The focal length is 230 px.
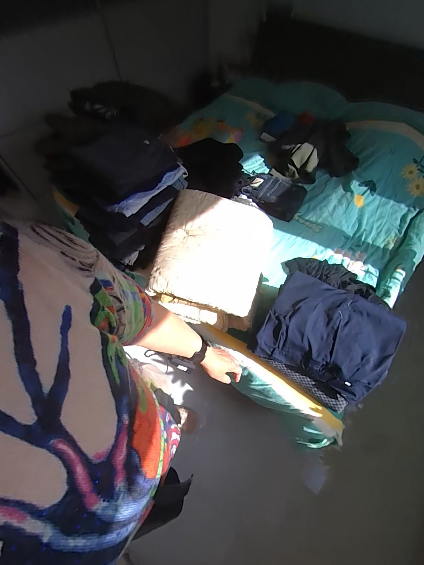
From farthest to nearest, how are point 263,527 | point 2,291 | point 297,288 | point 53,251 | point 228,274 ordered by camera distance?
point 263,527, point 228,274, point 297,288, point 53,251, point 2,291

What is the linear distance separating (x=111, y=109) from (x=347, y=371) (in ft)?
4.810

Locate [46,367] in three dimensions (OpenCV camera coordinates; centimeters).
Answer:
(-11.8, 6.0, 16.6)

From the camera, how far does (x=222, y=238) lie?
927 millimetres

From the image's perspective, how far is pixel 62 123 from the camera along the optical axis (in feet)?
3.499

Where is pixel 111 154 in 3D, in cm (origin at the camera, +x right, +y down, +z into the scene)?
(-39.2, -50.0, 90.7)

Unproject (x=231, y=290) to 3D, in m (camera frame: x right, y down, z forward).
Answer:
(0.073, 0.031, 0.855)

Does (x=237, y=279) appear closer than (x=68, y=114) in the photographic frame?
Yes

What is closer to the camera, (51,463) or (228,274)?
(51,463)

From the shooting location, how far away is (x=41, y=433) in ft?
0.526

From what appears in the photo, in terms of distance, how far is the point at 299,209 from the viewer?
1258 mm

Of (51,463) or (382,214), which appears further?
(382,214)

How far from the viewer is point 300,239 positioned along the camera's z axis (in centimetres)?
116.5

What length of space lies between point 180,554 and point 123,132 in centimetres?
199.6

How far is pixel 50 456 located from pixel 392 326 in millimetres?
855

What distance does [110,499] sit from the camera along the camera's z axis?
7.81 inches

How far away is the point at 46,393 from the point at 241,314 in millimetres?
684

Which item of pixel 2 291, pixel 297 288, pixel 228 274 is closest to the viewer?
pixel 2 291

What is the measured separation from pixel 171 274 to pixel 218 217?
0.319 meters

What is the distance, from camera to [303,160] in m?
1.345

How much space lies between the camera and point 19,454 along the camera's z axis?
151mm

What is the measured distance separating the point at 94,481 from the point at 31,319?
0.469ft

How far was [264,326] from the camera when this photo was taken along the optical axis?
2.468ft
